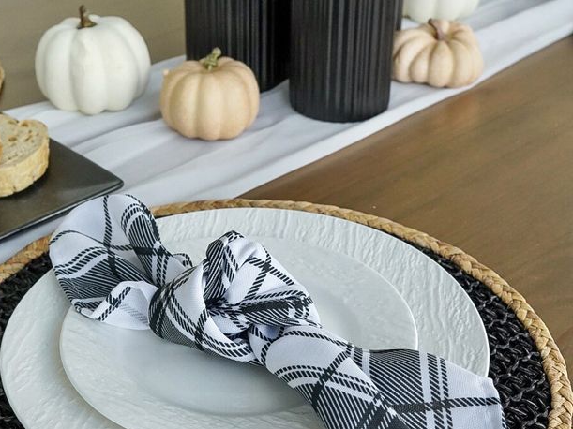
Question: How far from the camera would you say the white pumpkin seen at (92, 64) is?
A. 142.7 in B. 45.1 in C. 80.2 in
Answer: B. 45.1 in

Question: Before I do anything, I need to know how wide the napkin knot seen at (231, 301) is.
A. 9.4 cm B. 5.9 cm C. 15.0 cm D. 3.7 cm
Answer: A. 9.4 cm

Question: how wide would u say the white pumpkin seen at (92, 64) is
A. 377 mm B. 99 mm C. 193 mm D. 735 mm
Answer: B. 99 mm

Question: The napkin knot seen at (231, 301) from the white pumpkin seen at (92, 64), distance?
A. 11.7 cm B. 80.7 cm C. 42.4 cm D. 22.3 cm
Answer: C. 42.4 cm

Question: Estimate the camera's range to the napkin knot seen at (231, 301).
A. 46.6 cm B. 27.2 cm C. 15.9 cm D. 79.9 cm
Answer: D. 79.9 cm

